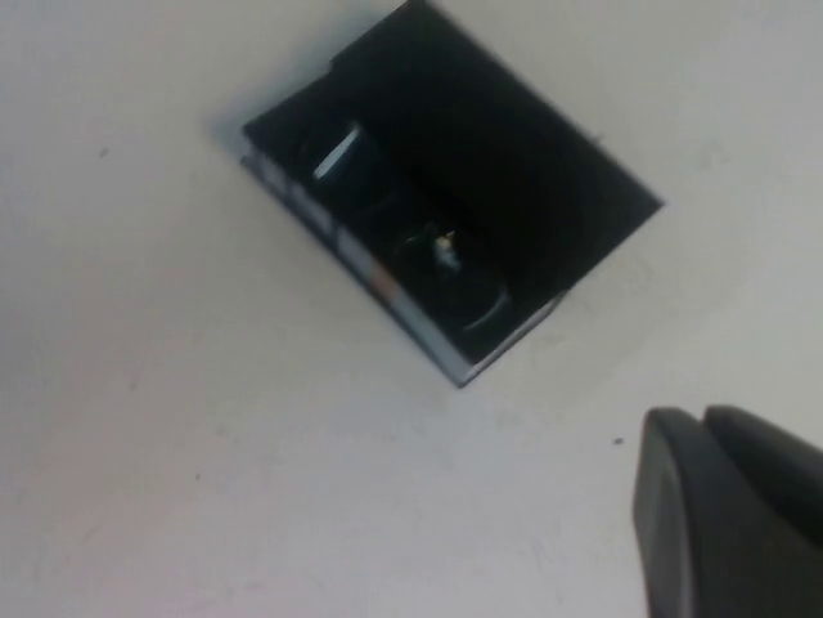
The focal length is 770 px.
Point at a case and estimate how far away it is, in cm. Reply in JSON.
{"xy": [387, 294], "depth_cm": 37.3}
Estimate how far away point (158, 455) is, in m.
0.354
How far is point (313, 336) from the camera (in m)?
0.380
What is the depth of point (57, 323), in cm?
37.0
